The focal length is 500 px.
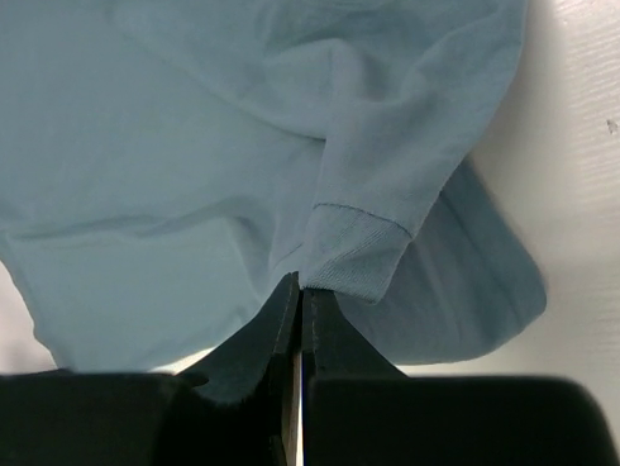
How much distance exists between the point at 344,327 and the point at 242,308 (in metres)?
0.289

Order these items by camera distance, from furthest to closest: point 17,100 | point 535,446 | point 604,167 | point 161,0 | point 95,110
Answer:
1. point 17,100
2. point 95,110
3. point 161,0
4. point 604,167
5. point 535,446

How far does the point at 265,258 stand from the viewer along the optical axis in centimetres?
35.2

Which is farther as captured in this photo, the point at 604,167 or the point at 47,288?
the point at 47,288

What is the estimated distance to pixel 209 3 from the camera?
0.996ft

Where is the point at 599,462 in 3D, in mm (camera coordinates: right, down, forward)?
(18, 14, 30)

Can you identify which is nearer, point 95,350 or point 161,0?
point 161,0

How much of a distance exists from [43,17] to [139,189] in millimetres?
170

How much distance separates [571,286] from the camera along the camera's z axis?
25.1cm

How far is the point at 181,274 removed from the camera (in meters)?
0.410

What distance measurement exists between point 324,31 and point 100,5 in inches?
7.59

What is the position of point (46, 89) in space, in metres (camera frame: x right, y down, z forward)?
(-0.234, -0.127, 0.442)

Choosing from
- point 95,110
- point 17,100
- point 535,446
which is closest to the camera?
point 535,446

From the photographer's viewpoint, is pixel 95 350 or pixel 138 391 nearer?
pixel 138 391

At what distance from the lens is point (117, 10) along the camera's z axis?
351mm

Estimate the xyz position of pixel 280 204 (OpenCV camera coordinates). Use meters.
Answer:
(-0.019, -0.019, 0.328)

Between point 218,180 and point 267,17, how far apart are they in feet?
0.393

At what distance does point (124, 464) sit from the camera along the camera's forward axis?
31 millimetres

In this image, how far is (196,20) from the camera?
314 mm

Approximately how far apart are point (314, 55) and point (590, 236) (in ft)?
0.558

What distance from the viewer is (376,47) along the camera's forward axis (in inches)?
9.89

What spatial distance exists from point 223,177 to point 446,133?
0.191 meters

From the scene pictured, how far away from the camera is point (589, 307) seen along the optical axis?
0.819ft
